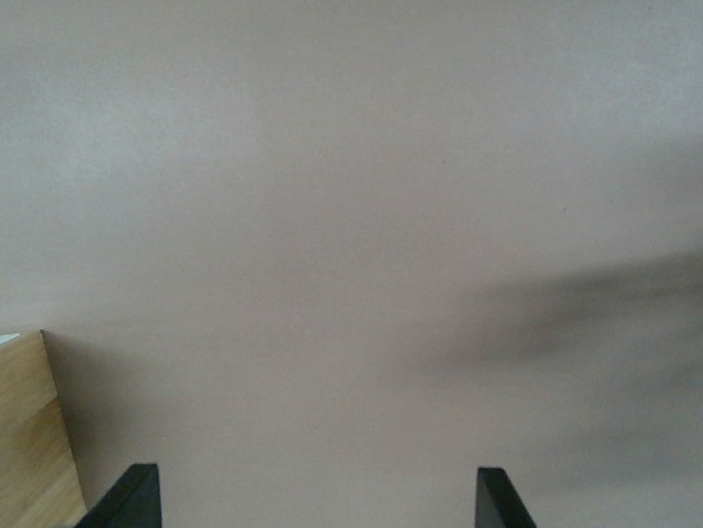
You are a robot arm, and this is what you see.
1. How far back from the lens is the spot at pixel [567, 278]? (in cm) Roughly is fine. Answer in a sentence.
The z-distance from the camera to the spot at pixel [567, 278] is 54 cm.
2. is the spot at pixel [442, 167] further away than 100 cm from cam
No
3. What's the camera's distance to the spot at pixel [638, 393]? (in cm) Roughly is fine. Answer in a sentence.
The spot at pixel [638, 393] has a depth from the camera of 56 cm.
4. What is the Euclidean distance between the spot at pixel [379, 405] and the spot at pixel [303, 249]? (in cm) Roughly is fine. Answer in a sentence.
The segment joining the spot at pixel [379, 405] and the spot at pixel [303, 249] has a length of 18 cm.
